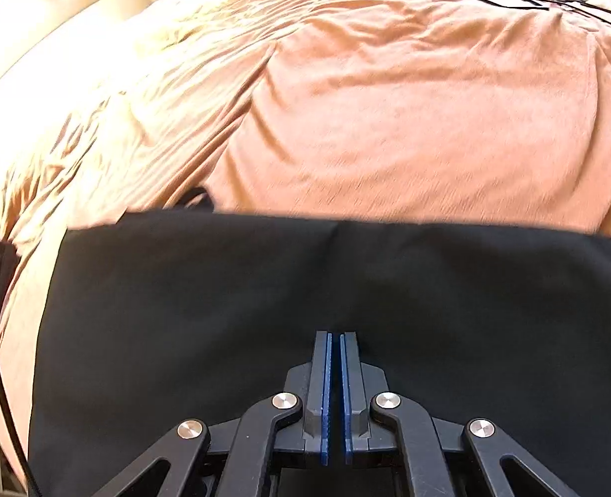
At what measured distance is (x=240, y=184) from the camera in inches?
8.52

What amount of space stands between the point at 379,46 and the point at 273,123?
12.2cm

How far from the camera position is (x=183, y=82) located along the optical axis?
35.3 cm

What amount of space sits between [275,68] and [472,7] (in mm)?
230

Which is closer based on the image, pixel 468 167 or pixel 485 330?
pixel 485 330

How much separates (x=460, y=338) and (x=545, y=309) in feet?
0.13

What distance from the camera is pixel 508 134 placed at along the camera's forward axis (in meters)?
0.16

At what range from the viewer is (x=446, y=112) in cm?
18.1

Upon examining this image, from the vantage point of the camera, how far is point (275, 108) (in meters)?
0.25

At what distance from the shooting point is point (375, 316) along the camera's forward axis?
127 millimetres

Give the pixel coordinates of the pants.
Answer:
(189, 315)

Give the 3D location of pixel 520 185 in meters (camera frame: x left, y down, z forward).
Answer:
(-0.116, -0.036, 0.141)

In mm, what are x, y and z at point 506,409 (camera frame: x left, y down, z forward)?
(-76, 61, 91)

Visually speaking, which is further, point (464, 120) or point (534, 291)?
point (464, 120)

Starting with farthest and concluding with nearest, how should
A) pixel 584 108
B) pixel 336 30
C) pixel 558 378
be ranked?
1. pixel 336 30
2. pixel 584 108
3. pixel 558 378

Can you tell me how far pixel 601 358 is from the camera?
0.252ft

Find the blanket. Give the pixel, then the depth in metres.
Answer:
(413, 101), 0.195 metres

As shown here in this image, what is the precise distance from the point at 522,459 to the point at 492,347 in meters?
0.06

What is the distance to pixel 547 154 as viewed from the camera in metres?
0.14
